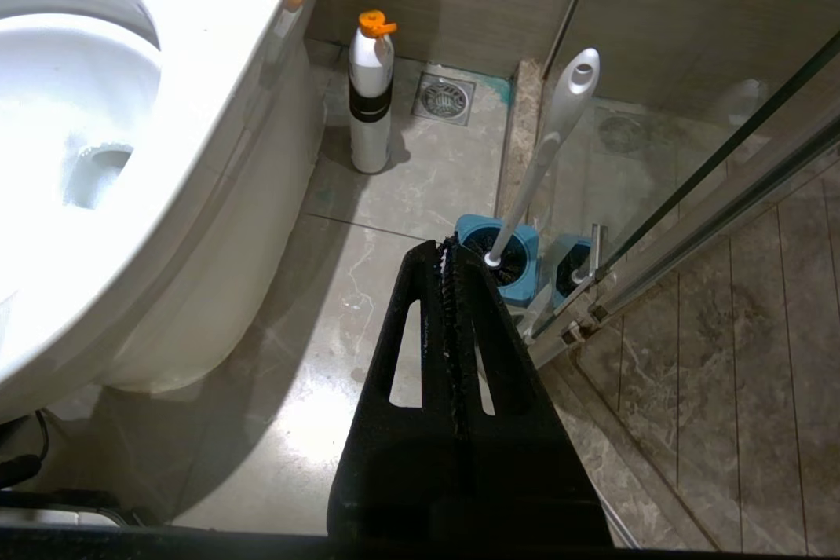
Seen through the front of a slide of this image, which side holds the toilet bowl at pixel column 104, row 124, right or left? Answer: left
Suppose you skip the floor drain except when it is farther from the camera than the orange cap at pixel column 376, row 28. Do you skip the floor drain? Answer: no
